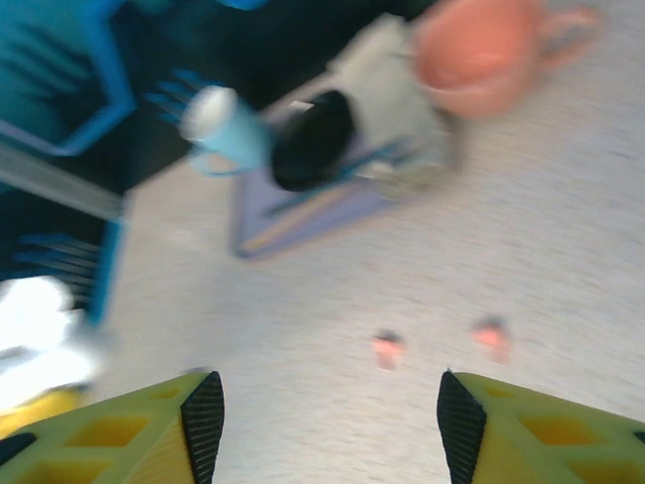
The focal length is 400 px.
If only the right half of the picture were kept, would the orange mug near 484,51 be cropped out?
Answer: no
Were the orange mug near 484,51 dragged directly away from the gripper, would it drift left or right in this view?
Answer: right
